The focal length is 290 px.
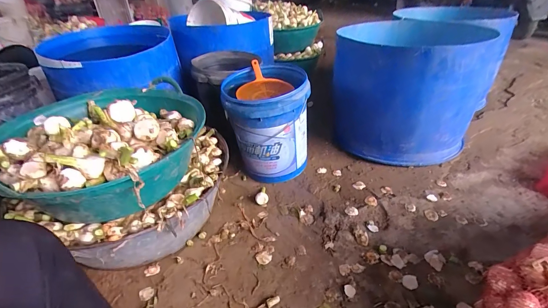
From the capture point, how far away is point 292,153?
3.653 ft

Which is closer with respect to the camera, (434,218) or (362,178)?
(434,218)

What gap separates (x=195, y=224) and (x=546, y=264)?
2.673 feet

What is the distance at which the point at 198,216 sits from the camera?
0.874 meters

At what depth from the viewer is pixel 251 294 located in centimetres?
76.8

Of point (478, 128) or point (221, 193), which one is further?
point (478, 128)

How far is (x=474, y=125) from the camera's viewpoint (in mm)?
1524

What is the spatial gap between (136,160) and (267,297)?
476 millimetres

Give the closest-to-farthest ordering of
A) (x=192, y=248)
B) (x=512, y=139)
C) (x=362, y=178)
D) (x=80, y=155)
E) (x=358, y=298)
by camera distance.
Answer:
(x=80, y=155) → (x=358, y=298) → (x=192, y=248) → (x=362, y=178) → (x=512, y=139)

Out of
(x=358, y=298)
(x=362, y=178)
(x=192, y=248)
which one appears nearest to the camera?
(x=358, y=298)

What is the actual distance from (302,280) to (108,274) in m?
0.553

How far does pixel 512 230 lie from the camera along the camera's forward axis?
914mm

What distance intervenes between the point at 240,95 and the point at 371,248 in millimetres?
685

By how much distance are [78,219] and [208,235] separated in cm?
37.7

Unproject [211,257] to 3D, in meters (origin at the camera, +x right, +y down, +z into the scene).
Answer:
(-0.193, 0.316, 0.886)

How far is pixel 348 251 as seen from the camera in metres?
0.870

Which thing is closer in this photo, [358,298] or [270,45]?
[358,298]

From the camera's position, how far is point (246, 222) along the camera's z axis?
3.267 ft

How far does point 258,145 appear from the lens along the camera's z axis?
1.050 meters

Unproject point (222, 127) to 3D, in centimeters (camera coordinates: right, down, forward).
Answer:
(-25.0, -13.0, 139.5)

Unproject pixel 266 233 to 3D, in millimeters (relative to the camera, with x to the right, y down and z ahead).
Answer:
(-24, 263, 956)

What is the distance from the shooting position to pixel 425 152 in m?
1.161

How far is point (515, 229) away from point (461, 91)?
0.480 m
